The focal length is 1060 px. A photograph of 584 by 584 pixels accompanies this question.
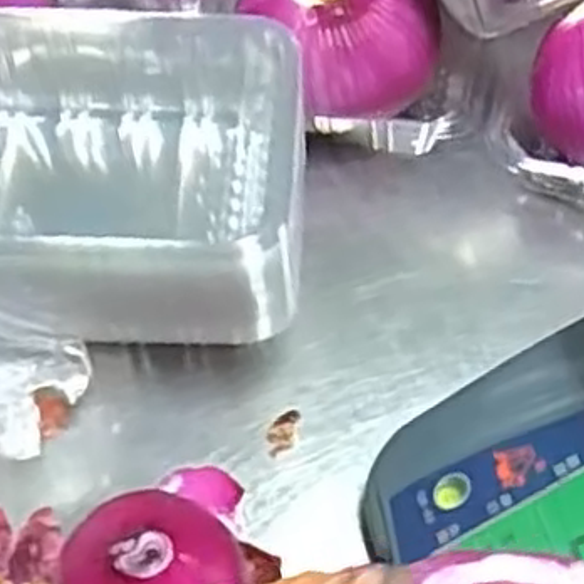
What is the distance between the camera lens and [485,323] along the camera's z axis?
502mm

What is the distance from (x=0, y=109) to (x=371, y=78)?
0.17 m

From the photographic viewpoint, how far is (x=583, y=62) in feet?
1.62

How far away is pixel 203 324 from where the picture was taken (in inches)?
17.86

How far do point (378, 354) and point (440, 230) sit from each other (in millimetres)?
81

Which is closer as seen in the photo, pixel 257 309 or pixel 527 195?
pixel 257 309

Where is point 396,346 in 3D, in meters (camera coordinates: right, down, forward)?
(0.050, 0.026, 0.500)

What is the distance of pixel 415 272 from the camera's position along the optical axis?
0.52 metres

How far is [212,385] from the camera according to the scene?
1.664ft

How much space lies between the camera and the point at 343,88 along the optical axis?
0.52 m

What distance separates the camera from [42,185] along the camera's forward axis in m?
0.48

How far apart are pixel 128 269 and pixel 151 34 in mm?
153

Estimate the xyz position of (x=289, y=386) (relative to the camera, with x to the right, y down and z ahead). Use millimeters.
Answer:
(-1, 44, 495)

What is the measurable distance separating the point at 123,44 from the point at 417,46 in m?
0.14

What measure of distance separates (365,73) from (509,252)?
0.11 meters

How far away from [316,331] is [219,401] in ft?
0.19

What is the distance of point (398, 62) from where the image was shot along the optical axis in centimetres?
51.7

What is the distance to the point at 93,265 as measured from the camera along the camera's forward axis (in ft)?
1.35

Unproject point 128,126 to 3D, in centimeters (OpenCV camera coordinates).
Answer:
(-7.3, -7.4, 49.3)
